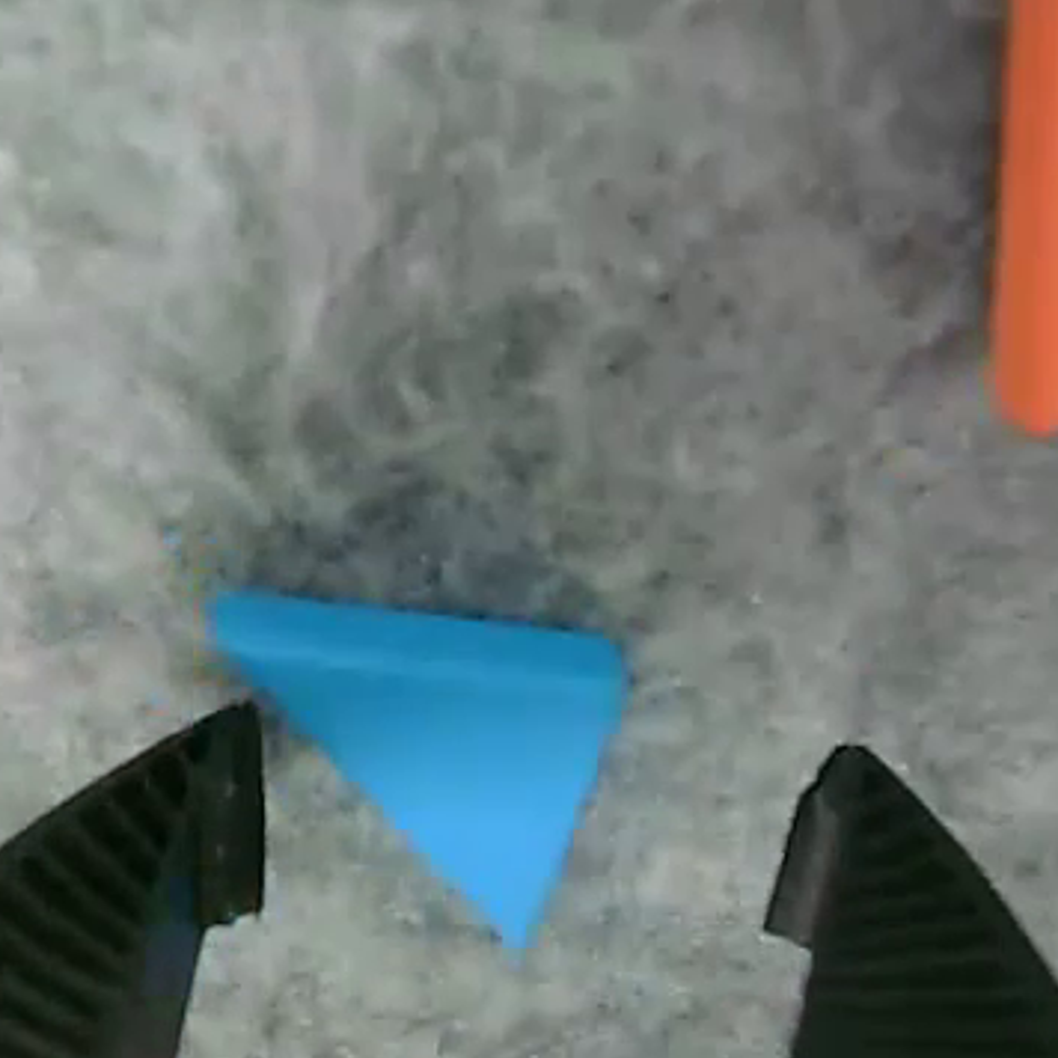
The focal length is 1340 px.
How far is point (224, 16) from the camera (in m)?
0.091
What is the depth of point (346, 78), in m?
0.093
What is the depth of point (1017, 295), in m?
0.097
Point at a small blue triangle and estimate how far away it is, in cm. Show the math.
Location: (450, 729)
Edge pixels: (354, 783), (516, 621)
Apparent size = √((516 - 354)² + (783 - 621)²) = 229 px
Actual size ≈ 2.1 cm
Depth = focal length × actual size / apparent size = 1340 × 2.1 / 229 = 12.3 cm
